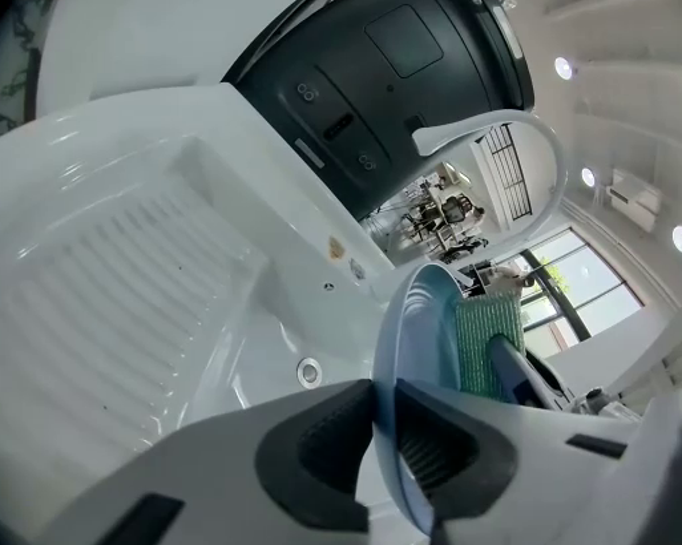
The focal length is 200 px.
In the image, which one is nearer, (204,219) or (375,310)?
(204,219)

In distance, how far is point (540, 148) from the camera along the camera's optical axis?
3.373 metres

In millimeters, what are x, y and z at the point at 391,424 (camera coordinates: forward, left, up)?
(86, -24, -81)

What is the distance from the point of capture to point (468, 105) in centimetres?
36.3

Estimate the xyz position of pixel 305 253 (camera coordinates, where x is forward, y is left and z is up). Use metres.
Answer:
(0.299, 0.053, 0.029)

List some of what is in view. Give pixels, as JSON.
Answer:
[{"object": "arched white tap", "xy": [479, 130]}]

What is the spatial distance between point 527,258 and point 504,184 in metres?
2.415

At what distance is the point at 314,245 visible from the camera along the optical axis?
0.297m

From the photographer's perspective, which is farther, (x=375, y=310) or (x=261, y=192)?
(x=375, y=310)

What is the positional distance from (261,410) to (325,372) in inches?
14.85

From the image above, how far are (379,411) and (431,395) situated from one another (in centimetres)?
3.4

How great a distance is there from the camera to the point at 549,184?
12.663ft

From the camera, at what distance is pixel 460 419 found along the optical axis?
5.3 centimetres

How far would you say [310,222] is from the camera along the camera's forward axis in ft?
1.009

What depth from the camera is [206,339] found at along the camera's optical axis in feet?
0.678

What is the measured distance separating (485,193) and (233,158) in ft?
22.989

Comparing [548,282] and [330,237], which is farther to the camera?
[548,282]

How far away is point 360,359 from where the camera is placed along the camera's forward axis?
1.489 feet
